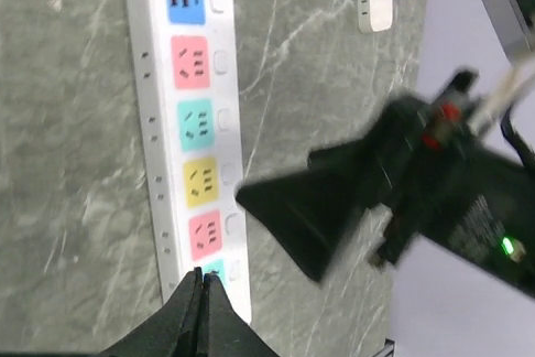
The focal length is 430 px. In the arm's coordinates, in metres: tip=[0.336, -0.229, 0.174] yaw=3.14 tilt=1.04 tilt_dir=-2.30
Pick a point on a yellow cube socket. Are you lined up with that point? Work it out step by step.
Yellow cube socket: pixel (199, 172)
Spot straight below the gripper: (9, 226)
Offset right in the picture ≈ 0.127 m
Offset up in the picture ≈ 0.030 m
Picture right, in the arm's axes = (cos(yaw), sin(yaw)) = (cos(3.14), sin(3.14)) = (-1.000, 0.002)
Picture up, in the arm's axes = (-sin(yaw), cos(yaw)) = (-0.002, -1.000)
Move = offset right * picture right + offset up * picture up = 0.127 * (-1.000, 0.002) + 0.030 * (-0.002, -1.000) = (-0.127, -0.030) m
New position = tip + move = (0.336, -0.229) + (-0.127, -0.030) = (0.209, -0.259) m
Distance to move = sqrt((-0.127)^2 + (-0.030)^2) = 0.130 m
Lined up (within 0.02 m)? 0.130 >= 0.02, so no
